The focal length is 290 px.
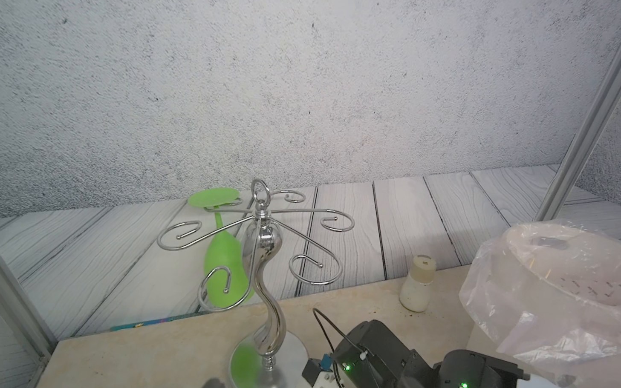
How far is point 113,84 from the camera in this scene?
40.4 cm

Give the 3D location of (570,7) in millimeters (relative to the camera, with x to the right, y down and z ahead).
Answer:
(458, -307, 556)

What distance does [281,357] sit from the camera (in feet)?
1.584

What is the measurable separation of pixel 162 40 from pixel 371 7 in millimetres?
306

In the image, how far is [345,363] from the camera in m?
0.304

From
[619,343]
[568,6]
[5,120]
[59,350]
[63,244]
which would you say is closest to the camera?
[619,343]

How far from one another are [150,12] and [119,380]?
0.531 metres

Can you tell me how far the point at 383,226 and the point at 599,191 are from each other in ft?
1.640

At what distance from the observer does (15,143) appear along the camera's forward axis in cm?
39.7

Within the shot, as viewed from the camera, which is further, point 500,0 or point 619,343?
point 500,0

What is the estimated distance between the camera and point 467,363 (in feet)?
0.863

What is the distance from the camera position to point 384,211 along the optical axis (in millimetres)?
632

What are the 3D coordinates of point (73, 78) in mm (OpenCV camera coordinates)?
(-315, -141, 389)

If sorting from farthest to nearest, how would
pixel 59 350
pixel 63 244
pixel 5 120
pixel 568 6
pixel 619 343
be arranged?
1. pixel 568 6
2. pixel 59 350
3. pixel 63 244
4. pixel 5 120
5. pixel 619 343

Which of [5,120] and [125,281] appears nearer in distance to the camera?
[5,120]

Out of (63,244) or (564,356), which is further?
(63,244)

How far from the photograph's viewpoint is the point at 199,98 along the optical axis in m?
0.443

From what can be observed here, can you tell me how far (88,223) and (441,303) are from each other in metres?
0.705

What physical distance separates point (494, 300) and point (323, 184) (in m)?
0.327

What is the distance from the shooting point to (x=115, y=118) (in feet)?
1.381

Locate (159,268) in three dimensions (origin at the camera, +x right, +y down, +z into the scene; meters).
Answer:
(-0.286, 0.134, 0.522)

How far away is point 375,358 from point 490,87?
1.747ft

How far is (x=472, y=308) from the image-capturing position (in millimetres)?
380
